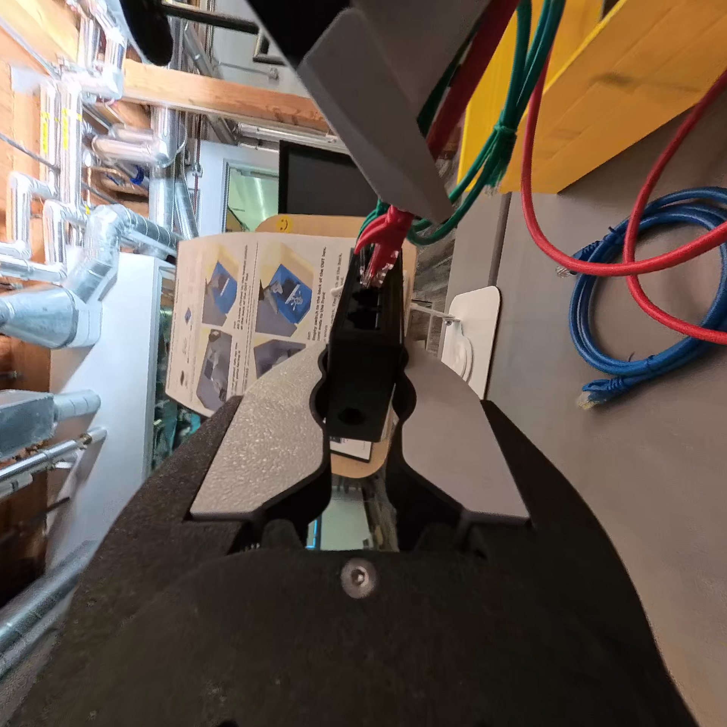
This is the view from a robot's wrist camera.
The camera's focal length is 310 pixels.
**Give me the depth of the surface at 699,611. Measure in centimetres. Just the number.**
16.6

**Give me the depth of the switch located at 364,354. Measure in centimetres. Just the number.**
10.0

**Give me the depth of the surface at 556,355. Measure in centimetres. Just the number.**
29.1

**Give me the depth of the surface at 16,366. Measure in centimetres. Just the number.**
249.2

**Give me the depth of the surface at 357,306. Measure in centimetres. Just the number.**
11.0

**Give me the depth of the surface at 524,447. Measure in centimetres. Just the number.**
7.8

